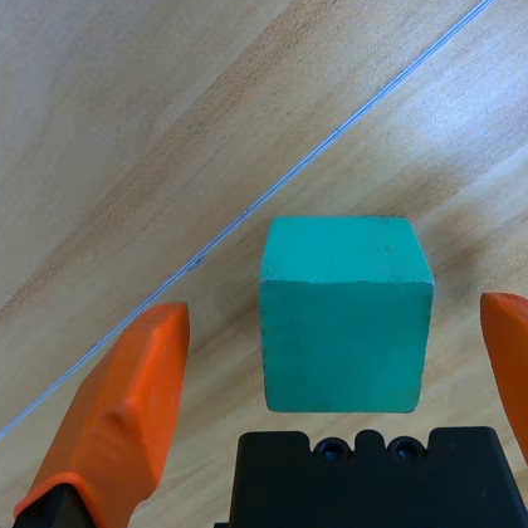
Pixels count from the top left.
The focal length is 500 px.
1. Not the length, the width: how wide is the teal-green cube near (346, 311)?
4.1 cm.
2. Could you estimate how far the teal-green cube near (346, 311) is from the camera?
11.9 cm.
